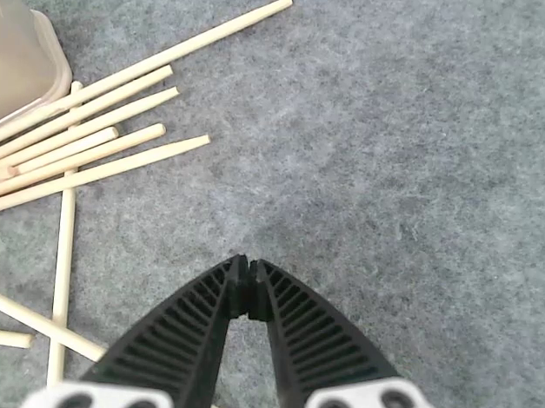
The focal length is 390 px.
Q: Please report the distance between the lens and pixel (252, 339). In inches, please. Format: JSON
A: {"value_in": 6.0}
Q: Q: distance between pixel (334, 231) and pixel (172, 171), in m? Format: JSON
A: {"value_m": 0.079}
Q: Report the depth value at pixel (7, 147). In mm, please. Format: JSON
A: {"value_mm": 197}
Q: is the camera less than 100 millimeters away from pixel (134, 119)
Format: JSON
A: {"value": false}
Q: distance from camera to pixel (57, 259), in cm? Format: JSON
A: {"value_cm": 17.5}
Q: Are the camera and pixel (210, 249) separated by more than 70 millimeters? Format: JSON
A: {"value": true}
